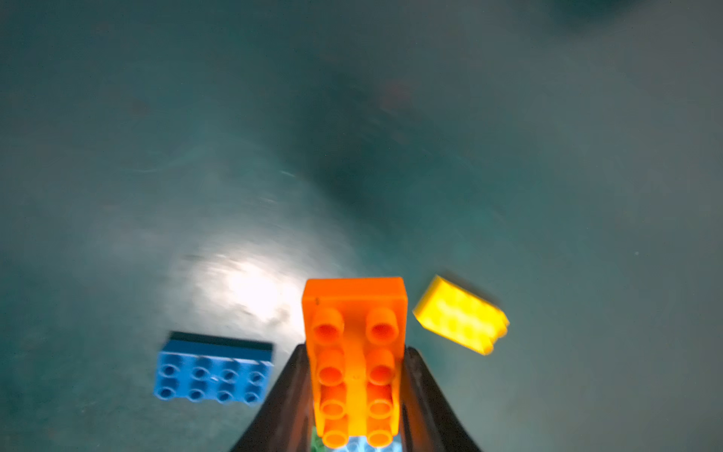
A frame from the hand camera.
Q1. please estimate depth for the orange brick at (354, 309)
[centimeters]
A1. approx. 7.6 cm

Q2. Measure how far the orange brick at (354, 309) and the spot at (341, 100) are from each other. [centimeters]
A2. approx. 10.1 cm

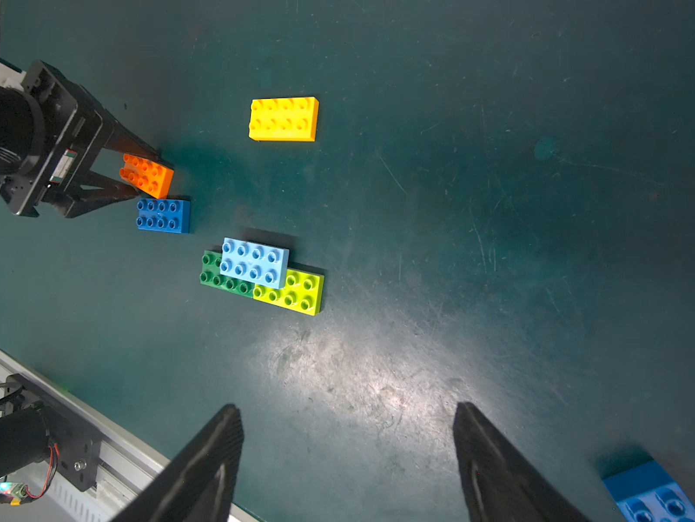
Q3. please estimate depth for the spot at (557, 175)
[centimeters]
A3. approx. 20.5 cm

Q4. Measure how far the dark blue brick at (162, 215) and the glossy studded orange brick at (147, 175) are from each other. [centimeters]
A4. approx. 4.1 cm

